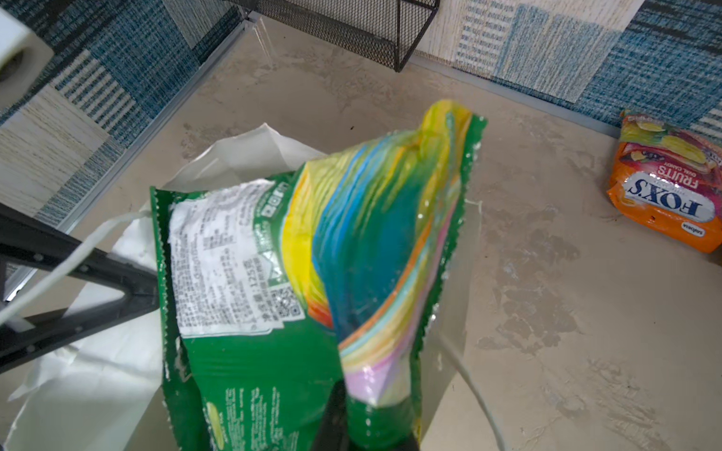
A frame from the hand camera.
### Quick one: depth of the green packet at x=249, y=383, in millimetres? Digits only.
119

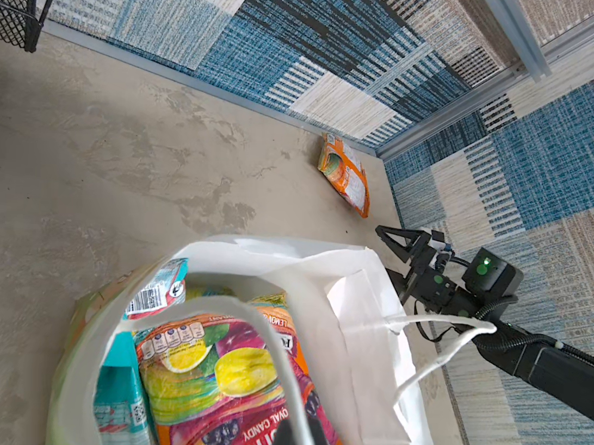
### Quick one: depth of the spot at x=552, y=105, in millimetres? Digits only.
738

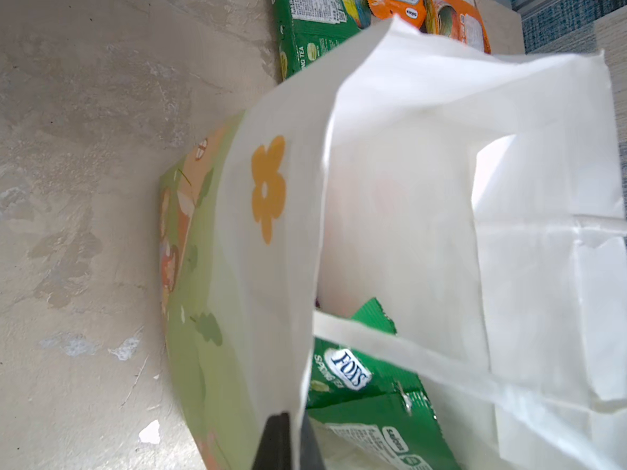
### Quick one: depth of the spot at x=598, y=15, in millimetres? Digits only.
676

